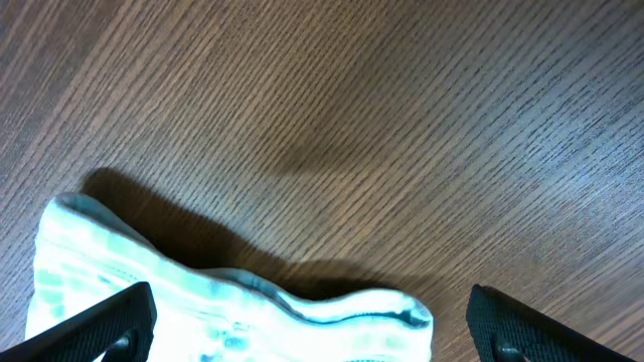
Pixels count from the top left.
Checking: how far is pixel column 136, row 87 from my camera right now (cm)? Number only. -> 13.2
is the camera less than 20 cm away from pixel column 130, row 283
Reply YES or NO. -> YES
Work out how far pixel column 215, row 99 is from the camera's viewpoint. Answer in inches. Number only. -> 5.2
